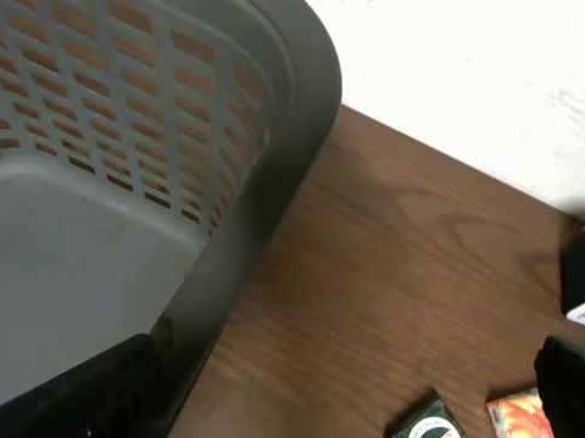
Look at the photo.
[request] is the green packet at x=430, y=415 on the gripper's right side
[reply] yep
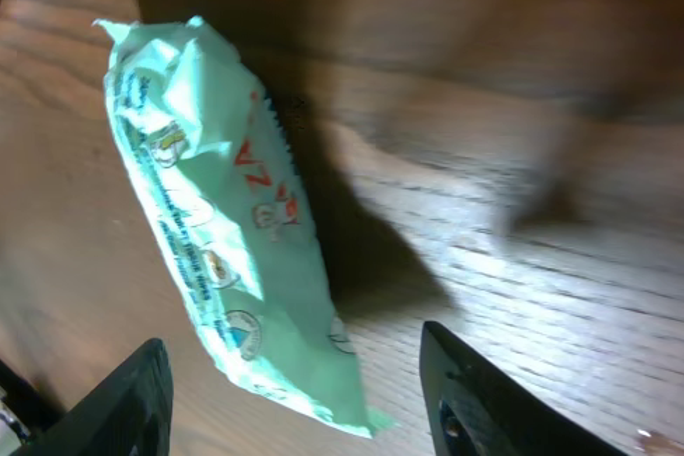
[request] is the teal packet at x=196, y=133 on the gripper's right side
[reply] nope
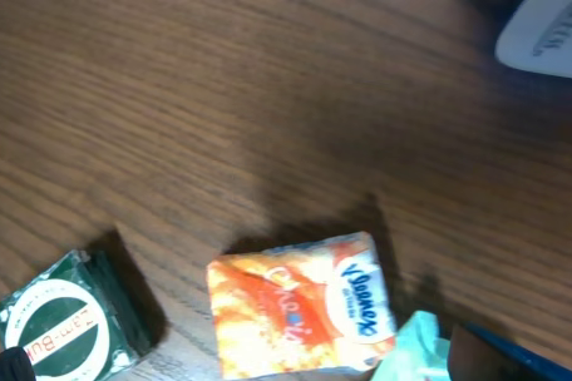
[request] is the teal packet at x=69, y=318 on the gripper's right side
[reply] nope
